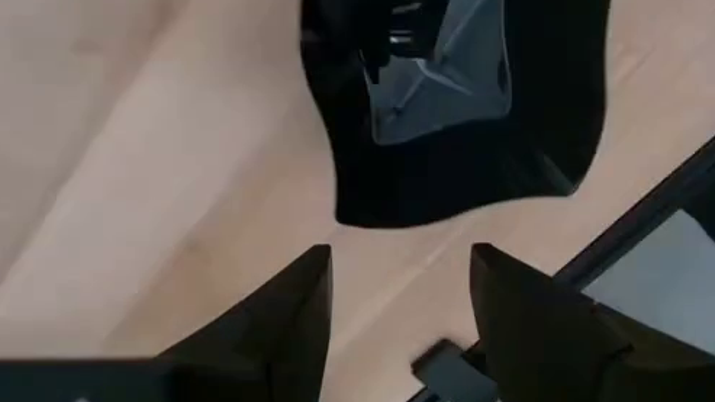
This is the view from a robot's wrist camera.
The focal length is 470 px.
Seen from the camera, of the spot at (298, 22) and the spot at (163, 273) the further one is the spot at (163, 273).
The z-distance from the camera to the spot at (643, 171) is 0.21 m.
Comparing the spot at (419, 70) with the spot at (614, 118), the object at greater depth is the spot at (614, 118).
